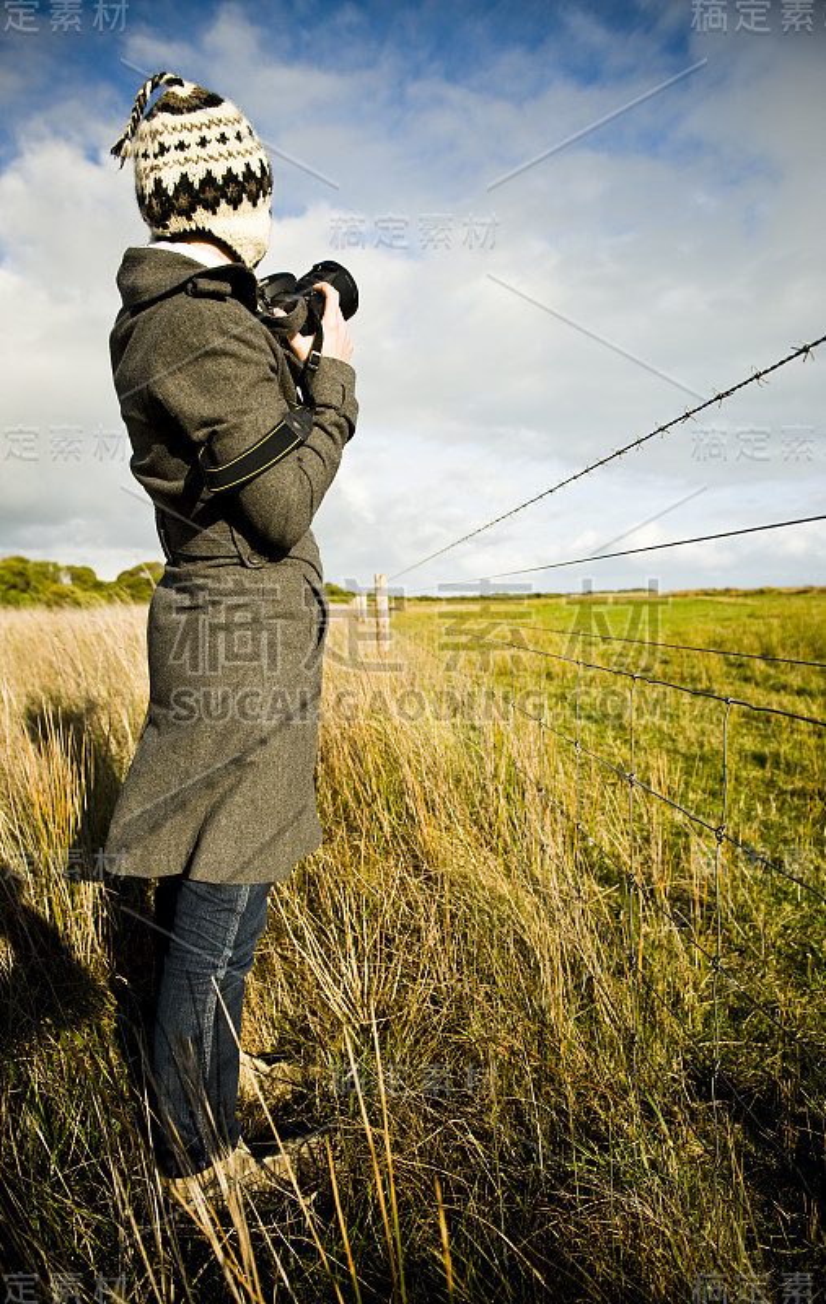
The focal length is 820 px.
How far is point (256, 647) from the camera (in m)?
1.263
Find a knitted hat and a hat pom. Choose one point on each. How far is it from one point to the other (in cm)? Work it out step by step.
Knitted hat: at (199, 167), depth ≈ 120.2 cm
Hat pom: at (139, 111), depth ≈ 128.5 cm
Difference in the image plane ≈ 17.9 cm
Depth difference = 128.5 − 120.2 = 8.3 cm
Total distance = √(difference in the image plane² + depth difference²) = √(17.9² + 8.3²) = 19.7 cm
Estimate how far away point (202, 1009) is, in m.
1.286
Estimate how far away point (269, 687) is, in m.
1.264
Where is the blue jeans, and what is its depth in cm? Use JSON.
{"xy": [201, 1016], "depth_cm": 128.6}
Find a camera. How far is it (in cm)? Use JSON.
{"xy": [303, 289], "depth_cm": 141.4}
